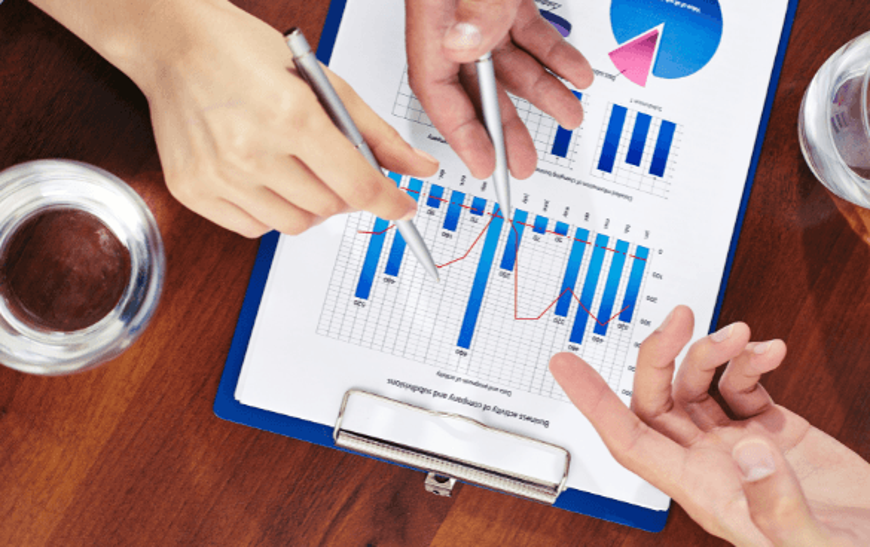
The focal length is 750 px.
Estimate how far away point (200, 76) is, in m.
0.313
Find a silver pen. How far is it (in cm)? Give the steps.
Pixel: (350, 130)
Opposite edges: (287, 31), (436, 278)
Apparent size = √((436 - 287)² + (278 - 31)²) = 288 px
True size ≈ 11.7 cm
Distance from the camera = focal length × true size / apparent size = 750 × 11.7 / 288 = 30.5 cm
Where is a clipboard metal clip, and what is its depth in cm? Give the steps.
Pixel: (458, 455)
Opposite edges: (339, 416), (565, 479)
Apparent size = √((565 - 339)² + (479 - 416)²) = 235 px
True size ≈ 12.3 cm
Distance from the camera = focal length × true size / apparent size = 750 × 12.3 / 235 = 39.3 cm
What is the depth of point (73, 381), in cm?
38.6
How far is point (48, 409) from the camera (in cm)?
38.5
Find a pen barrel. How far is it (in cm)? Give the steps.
Pixel: (494, 130)
Opposite edges: (484, 57), (507, 214)
Apparent size = √((507 - 484)² + (214 - 57)²) = 159 px
True size ≈ 7.5 cm
Distance from the camera = focal length × true size / apparent size = 750 × 7.5 / 159 = 35.4 cm
